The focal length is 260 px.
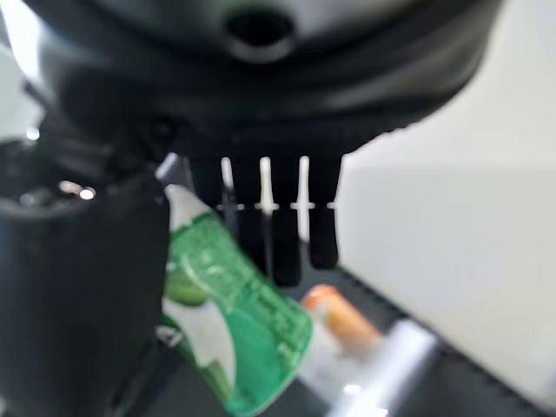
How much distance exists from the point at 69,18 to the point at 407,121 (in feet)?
0.23

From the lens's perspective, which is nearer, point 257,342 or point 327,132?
point 327,132

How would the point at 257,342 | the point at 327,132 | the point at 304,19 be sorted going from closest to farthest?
the point at 304,19 → the point at 327,132 → the point at 257,342

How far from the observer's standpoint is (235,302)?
3.42 inches

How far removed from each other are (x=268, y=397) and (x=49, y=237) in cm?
8.0

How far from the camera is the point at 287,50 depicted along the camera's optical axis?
0.155 feet

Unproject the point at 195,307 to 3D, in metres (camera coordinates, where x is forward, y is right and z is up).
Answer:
(0.084, -0.026, -0.029)

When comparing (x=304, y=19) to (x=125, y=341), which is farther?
(x=125, y=341)

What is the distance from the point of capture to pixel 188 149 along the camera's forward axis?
2.82 inches

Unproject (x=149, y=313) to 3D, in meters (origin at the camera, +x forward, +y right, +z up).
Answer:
(0.070, -0.034, -0.026)

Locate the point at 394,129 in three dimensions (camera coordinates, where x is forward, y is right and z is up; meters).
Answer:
(0.068, 0.031, 0.023)

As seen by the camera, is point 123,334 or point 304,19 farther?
point 123,334

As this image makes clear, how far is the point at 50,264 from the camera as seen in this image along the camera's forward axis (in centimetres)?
5.0

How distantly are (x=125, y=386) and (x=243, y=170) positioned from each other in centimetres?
8.1

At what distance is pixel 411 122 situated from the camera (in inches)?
2.69

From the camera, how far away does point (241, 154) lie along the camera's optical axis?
7.9cm

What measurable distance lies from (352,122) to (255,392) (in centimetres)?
8.8

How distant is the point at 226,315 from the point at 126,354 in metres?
0.03

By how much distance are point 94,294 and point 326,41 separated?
0.07m

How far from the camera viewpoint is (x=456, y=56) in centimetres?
5.3

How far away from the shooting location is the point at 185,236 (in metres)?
0.08

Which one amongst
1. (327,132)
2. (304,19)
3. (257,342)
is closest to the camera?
(304,19)

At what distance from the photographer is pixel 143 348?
7.1 cm
